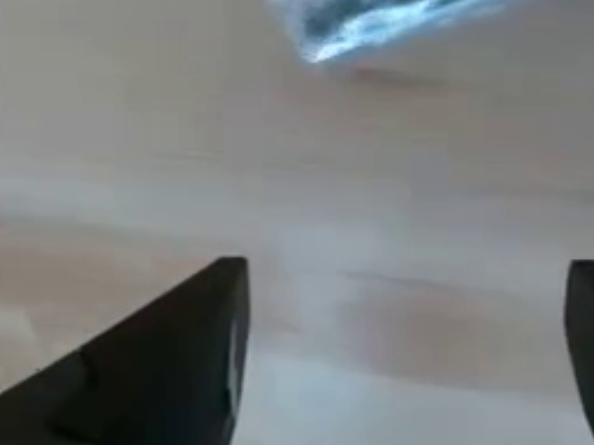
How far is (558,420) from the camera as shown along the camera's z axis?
185 mm

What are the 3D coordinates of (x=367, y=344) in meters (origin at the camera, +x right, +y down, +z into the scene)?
(0.017, 0.029, 0.182)

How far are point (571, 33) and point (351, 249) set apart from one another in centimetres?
6.6

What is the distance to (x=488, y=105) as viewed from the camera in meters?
0.130

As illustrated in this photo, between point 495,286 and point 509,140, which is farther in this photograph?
point 495,286

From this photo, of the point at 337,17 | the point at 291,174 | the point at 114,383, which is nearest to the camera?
the point at 114,383

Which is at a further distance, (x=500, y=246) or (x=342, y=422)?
(x=342, y=422)

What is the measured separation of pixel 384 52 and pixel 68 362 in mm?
77

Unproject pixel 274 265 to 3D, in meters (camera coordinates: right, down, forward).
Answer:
(-0.005, 0.009, 0.171)

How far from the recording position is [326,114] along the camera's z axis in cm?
14.0

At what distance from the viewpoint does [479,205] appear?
145 mm

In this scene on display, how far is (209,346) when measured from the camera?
8.6 centimetres

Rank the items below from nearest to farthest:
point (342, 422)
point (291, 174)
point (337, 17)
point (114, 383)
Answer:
point (114, 383) → point (337, 17) → point (291, 174) → point (342, 422)

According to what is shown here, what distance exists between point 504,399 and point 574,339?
0.087 metres

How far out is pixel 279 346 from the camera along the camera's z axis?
19.0 cm

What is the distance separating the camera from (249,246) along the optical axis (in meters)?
0.168

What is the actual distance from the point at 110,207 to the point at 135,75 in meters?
0.038

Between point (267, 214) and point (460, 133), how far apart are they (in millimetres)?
46

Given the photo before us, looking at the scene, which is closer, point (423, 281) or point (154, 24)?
point (154, 24)

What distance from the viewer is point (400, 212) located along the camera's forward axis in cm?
15.2

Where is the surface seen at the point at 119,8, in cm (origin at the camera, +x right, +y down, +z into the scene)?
(-3.2, -3.8, 13.4)

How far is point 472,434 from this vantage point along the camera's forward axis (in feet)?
0.646

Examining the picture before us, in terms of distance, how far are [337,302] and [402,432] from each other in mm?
51
